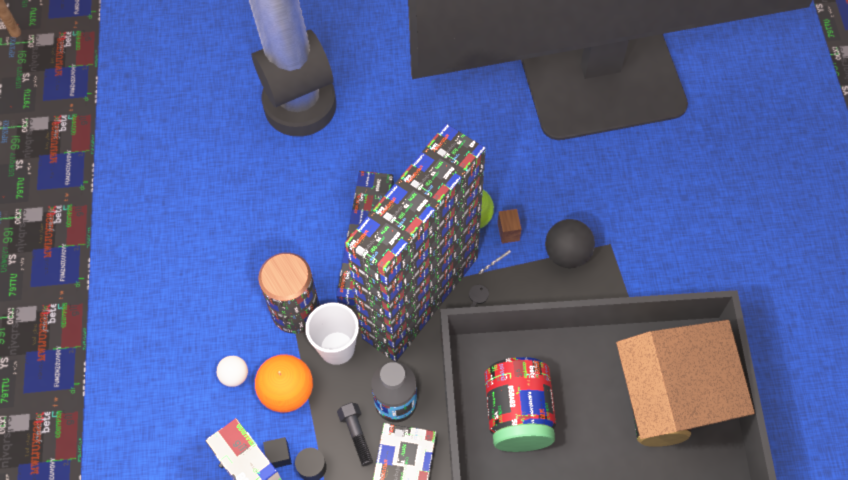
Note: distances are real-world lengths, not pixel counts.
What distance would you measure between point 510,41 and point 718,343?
0.486 metres

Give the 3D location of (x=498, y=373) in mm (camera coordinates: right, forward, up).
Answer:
(92, 1347, -165)

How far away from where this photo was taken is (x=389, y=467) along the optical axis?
53.05 inches

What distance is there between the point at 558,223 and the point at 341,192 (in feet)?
1.027

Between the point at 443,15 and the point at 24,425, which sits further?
the point at 24,425

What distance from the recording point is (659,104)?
5.227 feet

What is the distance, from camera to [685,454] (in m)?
1.374

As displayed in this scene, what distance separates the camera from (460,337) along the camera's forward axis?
4.745ft

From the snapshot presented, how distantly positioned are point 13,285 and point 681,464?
1.700 meters

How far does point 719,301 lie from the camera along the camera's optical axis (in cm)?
140.1

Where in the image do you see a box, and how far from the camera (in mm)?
[418, 242], 1215 mm

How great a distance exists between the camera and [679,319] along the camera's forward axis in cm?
145.0

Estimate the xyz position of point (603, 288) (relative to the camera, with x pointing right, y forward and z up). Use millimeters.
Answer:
(243, 1478, -66)

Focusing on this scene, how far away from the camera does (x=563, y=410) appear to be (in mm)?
1401

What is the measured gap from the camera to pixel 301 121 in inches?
61.39

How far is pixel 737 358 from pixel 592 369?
0.190 meters

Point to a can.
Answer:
(288, 291)

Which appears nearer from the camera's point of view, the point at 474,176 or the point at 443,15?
the point at 474,176

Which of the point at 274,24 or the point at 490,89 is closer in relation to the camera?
the point at 274,24
